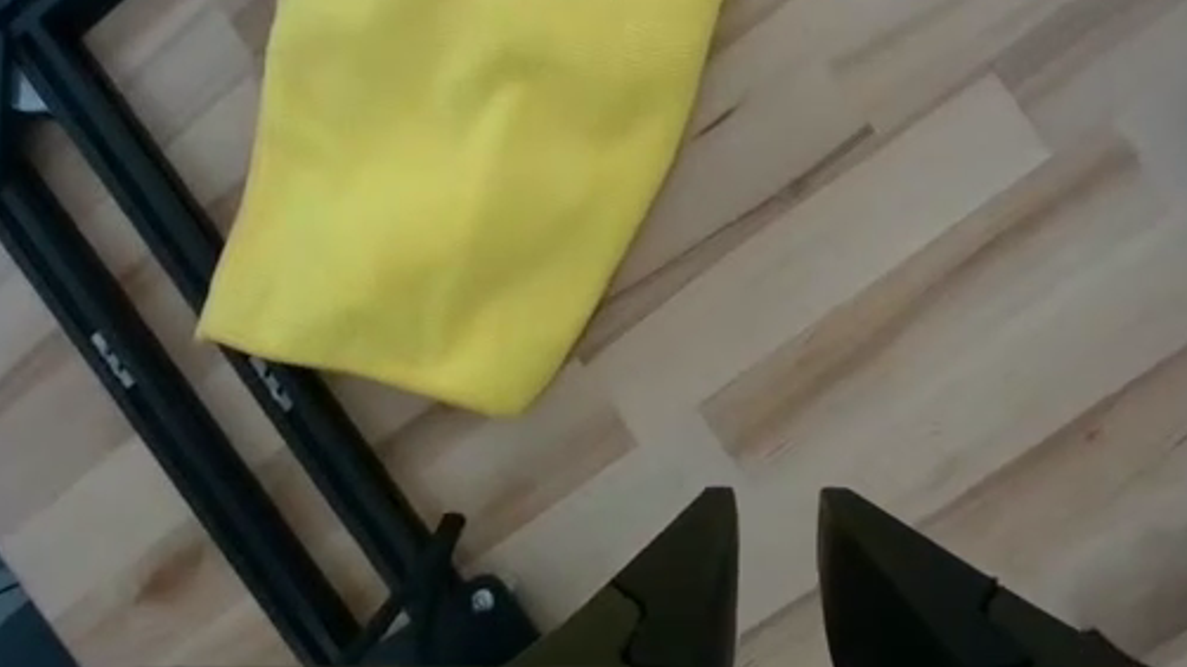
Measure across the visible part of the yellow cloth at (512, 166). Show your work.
Physical size ≈ 16.6 cm
Edges: (261, 103), (651, 201)
Size in the image = sqrt((651 - 261)^2 + (201 - 103)^2) = 402 px
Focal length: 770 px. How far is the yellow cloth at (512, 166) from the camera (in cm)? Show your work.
Depth = focal length * physical size / size in the image = 770 * 16.6 / 402 = 31.8 cm
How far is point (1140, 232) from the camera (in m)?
0.304
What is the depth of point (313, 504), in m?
0.345
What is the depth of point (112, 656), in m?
0.370
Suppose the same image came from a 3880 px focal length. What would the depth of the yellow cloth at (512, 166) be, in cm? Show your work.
Depth = focal length * physical size / size in the image = 3880 * 16.6 / 402 = 160.2 cm
